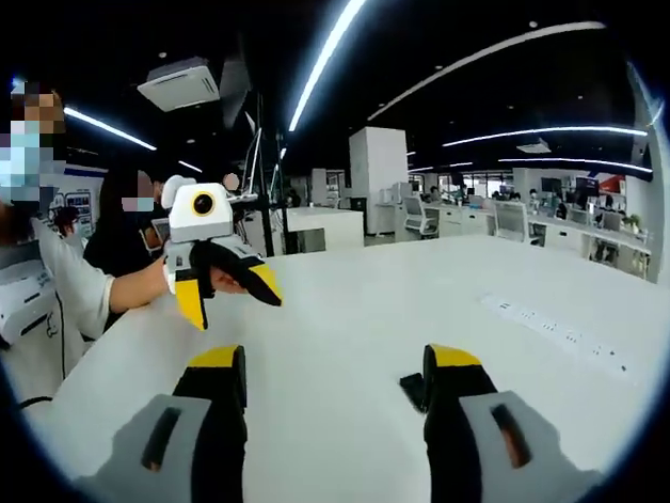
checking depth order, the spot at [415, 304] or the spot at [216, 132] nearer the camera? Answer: the spot at [415, 304]
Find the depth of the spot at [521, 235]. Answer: 162.4 cm
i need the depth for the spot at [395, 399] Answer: 14.5 cm
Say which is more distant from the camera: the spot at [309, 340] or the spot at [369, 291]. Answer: the spot at [369, 291]
